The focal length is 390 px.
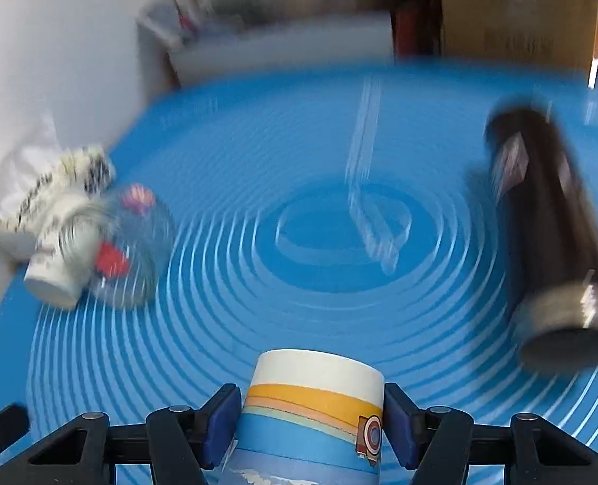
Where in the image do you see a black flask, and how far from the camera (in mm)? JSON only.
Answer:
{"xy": [549, 233], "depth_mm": 171}

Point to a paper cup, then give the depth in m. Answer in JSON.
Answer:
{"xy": [313, 423], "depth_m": 0.097}

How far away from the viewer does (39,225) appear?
1.033 feet

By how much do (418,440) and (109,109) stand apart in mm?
577

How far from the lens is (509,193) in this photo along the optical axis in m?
0.212

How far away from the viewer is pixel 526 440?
6.9 centimetres

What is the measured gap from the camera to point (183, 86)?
629 mm

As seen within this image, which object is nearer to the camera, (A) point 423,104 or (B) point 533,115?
(B) point 533,115

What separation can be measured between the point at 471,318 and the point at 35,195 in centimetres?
39.9

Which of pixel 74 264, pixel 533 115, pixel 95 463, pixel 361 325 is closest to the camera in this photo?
pixel 95 463

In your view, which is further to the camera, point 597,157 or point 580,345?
point 597,157

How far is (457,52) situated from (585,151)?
296 mm

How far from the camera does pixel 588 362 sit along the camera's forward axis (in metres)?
0.152

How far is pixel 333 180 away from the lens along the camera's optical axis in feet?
1.084

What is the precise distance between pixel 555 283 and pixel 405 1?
58.1cm

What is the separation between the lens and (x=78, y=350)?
252 millimetres

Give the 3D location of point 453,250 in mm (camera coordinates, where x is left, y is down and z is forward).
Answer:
(-103, 3, 251)

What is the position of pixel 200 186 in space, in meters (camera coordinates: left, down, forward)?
(0.094, -0.055, 0.366)

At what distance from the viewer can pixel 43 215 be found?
320 millimetres
